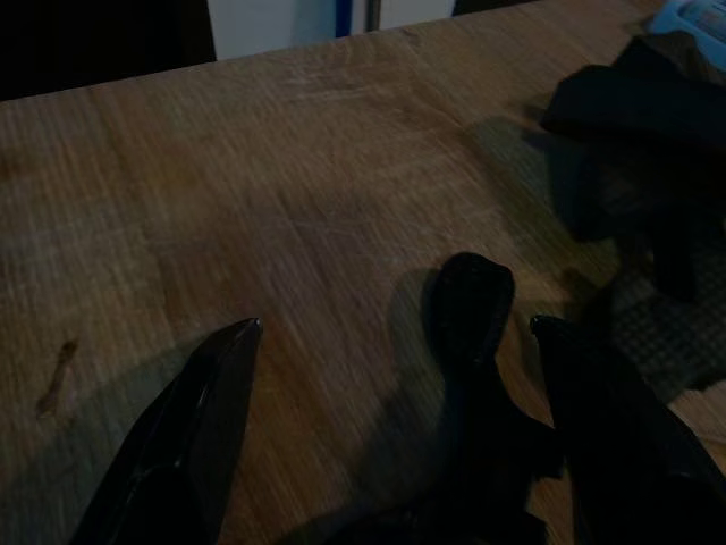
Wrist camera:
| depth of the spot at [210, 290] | 126 mm |
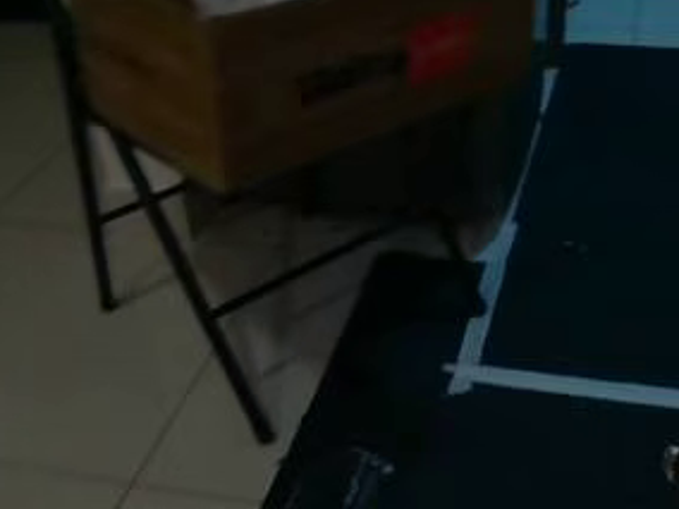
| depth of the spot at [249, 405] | 1252 mm |
